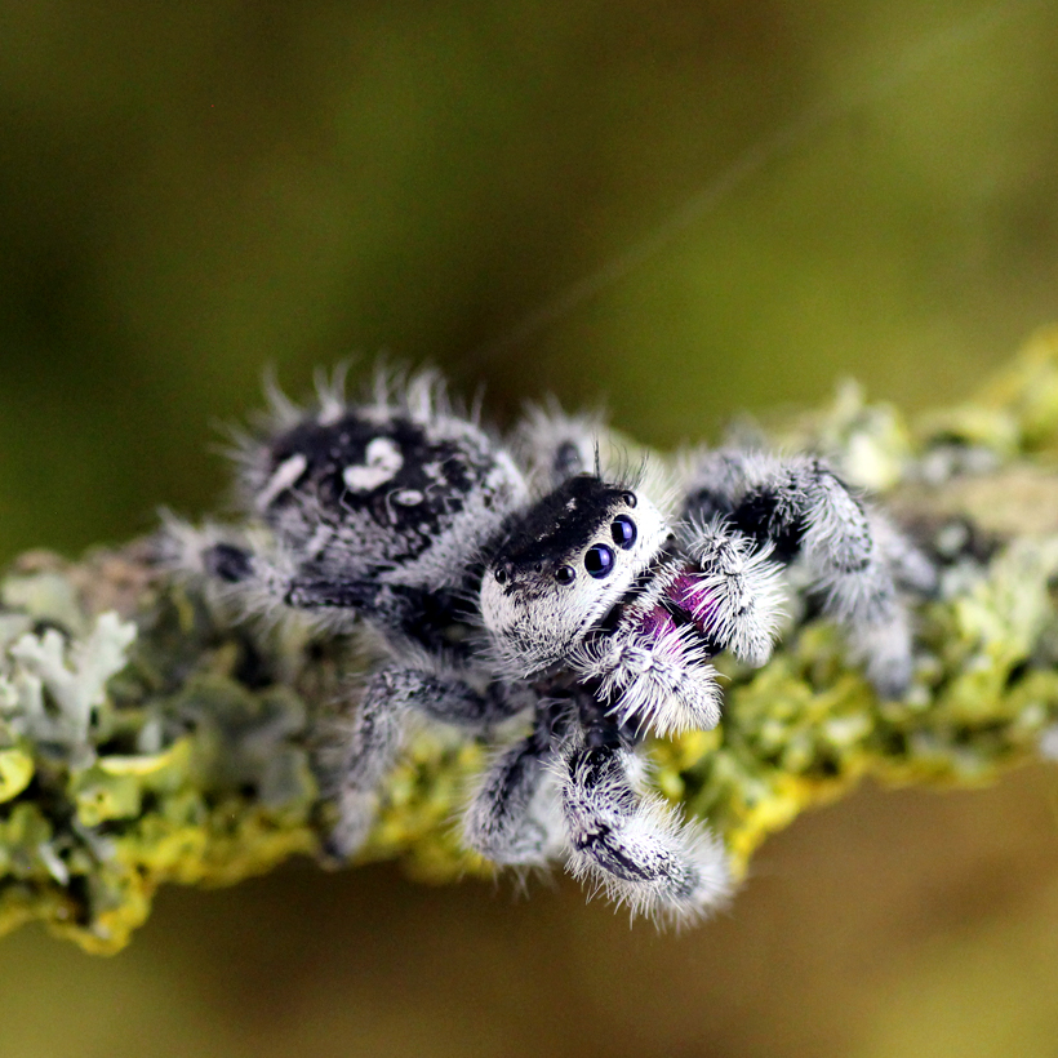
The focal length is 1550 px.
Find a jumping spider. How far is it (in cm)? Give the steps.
Position in the image: (545, 607)
Endpoints: (173, 529), (901, 689)
Size in pixels = sqrt((901 - 173)**2 + (689 - 529)**2) = 745 px
Physical size ~ 1.6 cm
Depth = focal length * physical size / size in pixels = 1550 * 1.6 / 745 = 3.3 cm
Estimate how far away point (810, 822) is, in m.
0.036
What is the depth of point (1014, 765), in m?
0.035
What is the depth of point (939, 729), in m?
0.035
